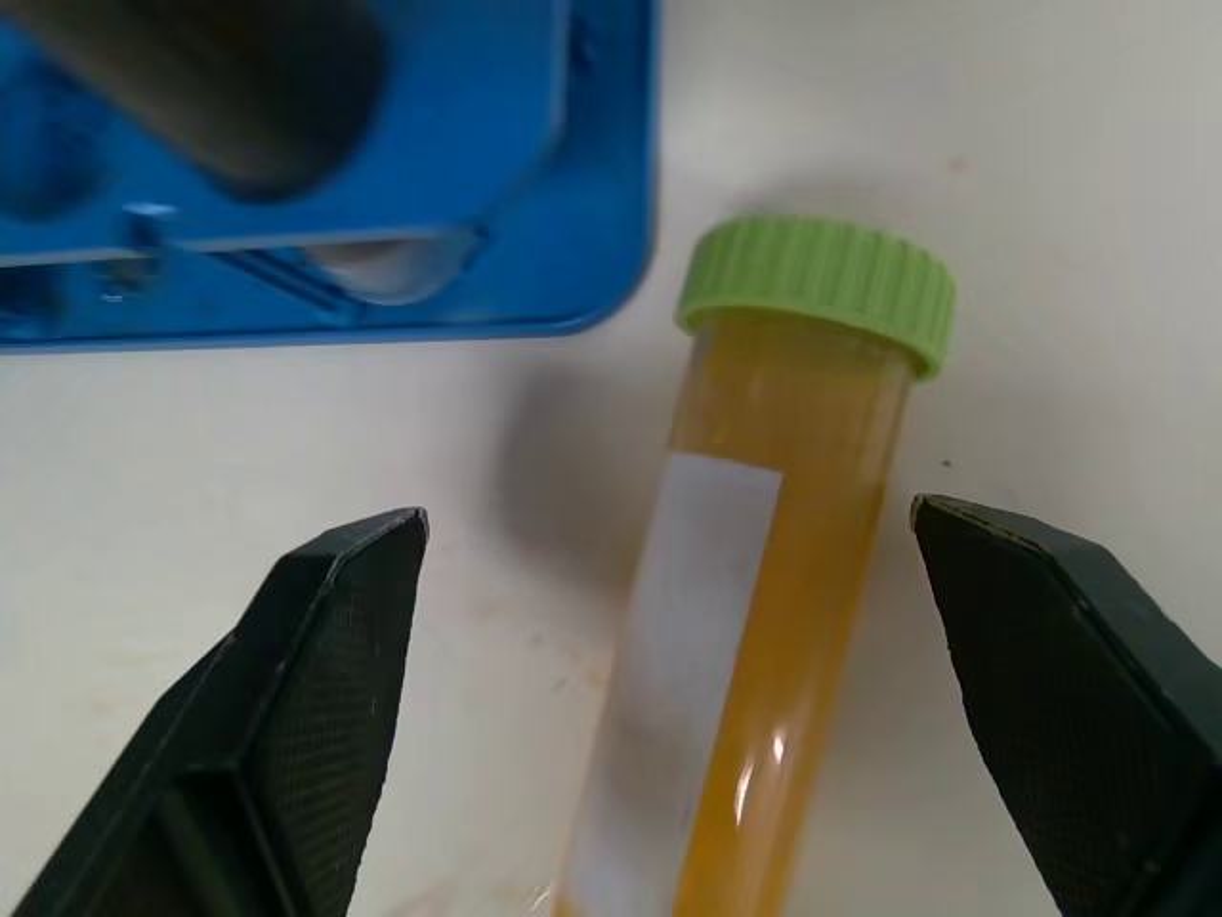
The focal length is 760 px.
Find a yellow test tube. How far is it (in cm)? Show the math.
Location: (816, 319)
Endpoints: (641, 557), (856, 602)
Size in the image = sqrt((856 - 641)^2 + (602 - 557)^2) = 220 px
True size ≈ 2.8 cm
Depth = focal length * true size / size in the image = 760 * 2.8 / 220 = 9.7 cm
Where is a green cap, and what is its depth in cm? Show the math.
Location: (850, 276)
Endpoints: (694, 262), (954, 314)
Size in the image = sqrt((954 - 694)^2 + (314 - 262)^2) = 265 px
True size ≈ 3.4 cm
Depth = focal length * true size / size in the image = 760 * 3.4 / 265 = 9.8 cm
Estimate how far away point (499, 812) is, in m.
0.123
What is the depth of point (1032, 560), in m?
0.073
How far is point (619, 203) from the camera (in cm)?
12.3
